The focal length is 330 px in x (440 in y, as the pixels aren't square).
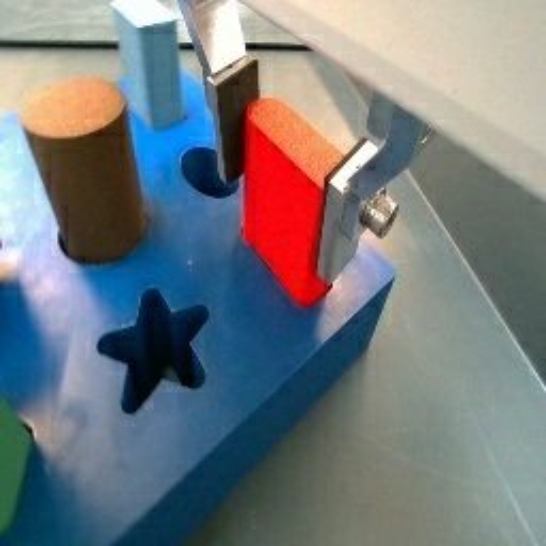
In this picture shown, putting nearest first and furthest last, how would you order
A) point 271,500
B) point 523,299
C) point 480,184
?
point 271,500, point 523,299, point 480,184

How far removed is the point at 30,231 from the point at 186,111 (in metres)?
0.12

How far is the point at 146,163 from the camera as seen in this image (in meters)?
0.20

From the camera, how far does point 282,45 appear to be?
0.45 m

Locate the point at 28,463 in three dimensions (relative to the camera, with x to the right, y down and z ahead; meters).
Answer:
(-0.080, 0.048, 0.111)

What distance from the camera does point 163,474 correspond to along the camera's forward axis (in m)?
0.11

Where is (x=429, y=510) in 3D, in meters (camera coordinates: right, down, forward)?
(0.078, 0.086, 0.158)

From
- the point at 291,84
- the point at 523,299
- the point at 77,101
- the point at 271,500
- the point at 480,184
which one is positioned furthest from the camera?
the point at 291,84

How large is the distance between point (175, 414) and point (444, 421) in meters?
0.15

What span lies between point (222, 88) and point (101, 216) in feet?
0.22

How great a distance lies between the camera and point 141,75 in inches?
8.02

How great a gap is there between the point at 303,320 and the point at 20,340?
119 mm

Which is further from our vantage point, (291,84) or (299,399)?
(291,84)

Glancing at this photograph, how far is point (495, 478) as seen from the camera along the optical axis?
0.553 feet

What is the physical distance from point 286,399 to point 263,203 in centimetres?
6.7

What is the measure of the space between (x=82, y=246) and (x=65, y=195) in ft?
0.07

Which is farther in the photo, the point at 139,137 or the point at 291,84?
the point at 291,84

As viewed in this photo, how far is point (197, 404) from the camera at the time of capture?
0.13 meters

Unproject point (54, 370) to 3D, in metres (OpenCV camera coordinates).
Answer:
(-0.083, 0.029, 0.129)

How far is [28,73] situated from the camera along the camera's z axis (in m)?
0.36

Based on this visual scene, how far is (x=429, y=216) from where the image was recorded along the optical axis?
0.916 feet

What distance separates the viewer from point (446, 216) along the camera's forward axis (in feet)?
0.89

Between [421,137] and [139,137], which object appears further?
[139,137]
